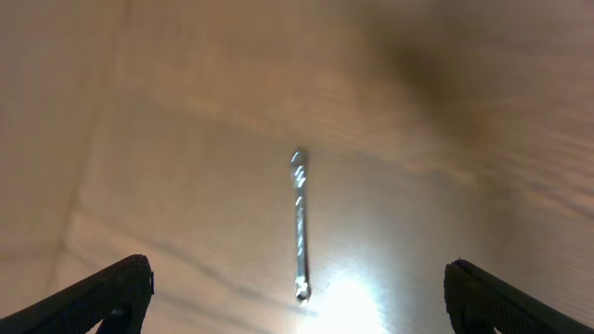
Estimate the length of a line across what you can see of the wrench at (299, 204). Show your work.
Actual size ≈ 17.2 cm
Edge pixels: (298, 150), (302, 302)
Apparent size = √((302 - 298)² + (302 - 150)²) = 152 px
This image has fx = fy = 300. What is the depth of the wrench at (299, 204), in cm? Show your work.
Distance from the camera = focal length × actual size / apparent size = 300 × 17.2 / 152 = 33.9 cm
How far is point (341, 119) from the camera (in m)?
0.334
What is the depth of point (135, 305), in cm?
8.8
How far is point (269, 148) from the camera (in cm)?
35.4
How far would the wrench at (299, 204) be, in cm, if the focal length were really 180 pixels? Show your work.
Distance from the camera = focal length × actual size / apparent size = 180 × 17.2 / 152 = 20.4 cm
